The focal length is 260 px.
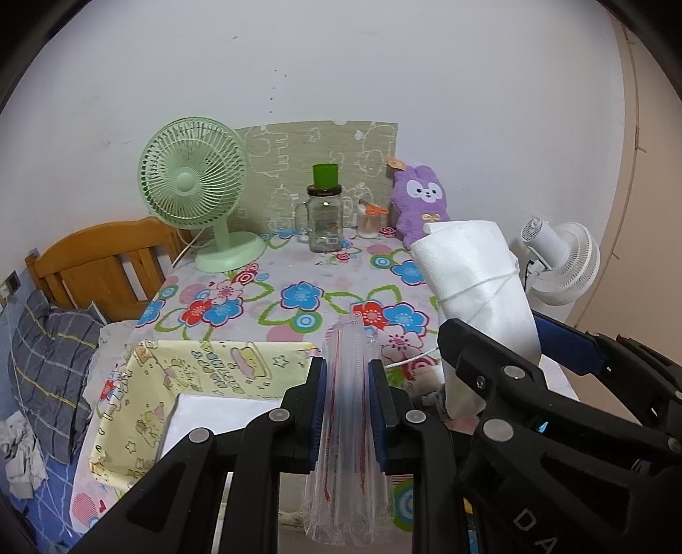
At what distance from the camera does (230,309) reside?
418 mm

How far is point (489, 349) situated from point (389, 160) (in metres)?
0.620

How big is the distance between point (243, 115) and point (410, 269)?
52.7 centimetres

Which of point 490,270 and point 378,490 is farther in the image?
point 490,270

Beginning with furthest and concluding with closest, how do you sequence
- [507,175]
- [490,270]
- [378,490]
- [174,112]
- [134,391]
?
1. [507,175]
2. [174,112]
3. [134,391]
4. [490,270]
5. [378,490]

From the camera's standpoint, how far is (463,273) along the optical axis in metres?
0.104

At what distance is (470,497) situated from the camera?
4.0 centimetres

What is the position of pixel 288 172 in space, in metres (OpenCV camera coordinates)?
(-0.136, -0.309, 0.583)

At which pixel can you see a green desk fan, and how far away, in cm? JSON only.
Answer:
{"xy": [196, 192], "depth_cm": 36.9}

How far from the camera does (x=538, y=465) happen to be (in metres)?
0.030

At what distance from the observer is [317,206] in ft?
1.661

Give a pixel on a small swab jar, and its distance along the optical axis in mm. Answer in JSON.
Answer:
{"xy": [369, 220], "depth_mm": 595}

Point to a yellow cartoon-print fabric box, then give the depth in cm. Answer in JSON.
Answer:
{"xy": [179, 396], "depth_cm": 26.4}

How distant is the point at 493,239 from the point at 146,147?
0.514 m

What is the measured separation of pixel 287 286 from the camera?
46.8 centimetres

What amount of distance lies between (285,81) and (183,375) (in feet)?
2.020

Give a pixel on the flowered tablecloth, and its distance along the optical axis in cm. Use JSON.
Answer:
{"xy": [299, 294], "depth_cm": 44.9}

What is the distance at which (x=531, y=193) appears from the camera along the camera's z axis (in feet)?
2.162

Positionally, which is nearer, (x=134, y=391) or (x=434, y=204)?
(x=134, y=391)

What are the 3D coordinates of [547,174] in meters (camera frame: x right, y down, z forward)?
(0.693, -0.419, 0.616)

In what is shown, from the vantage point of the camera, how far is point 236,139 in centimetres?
35.3
